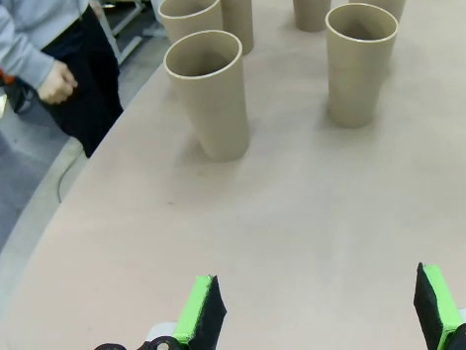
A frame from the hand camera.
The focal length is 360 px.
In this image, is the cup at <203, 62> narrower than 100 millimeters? yes
